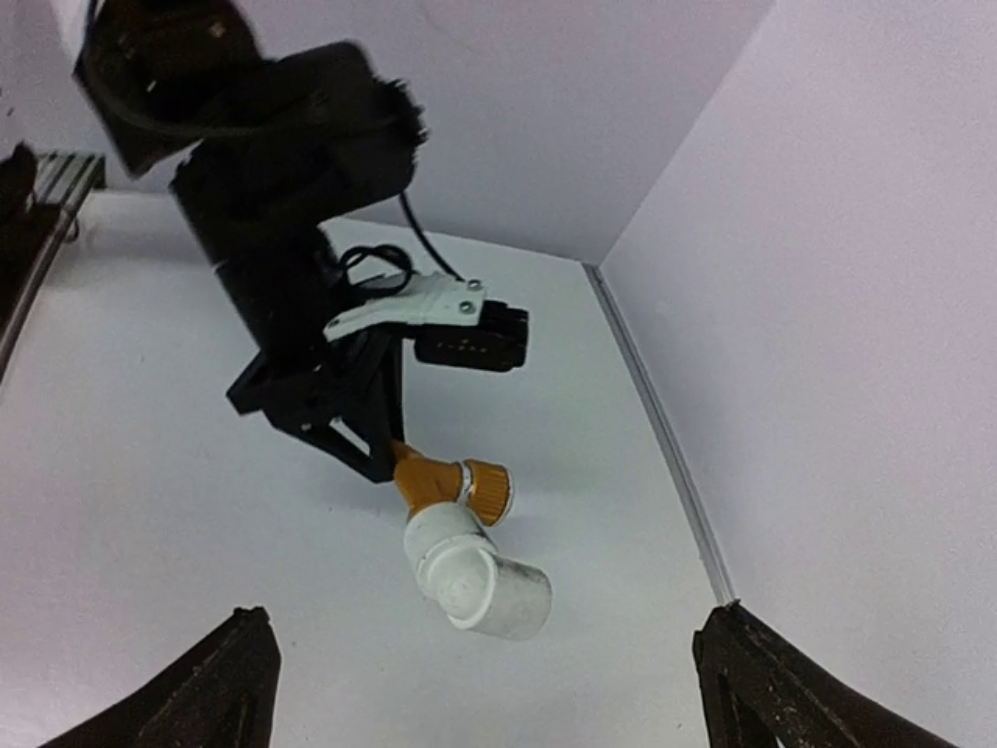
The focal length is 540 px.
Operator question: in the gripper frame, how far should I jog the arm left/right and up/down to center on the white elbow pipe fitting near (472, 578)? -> 0.8 cm to the left, 7.1 cm down
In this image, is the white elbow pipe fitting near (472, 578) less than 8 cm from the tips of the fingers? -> No
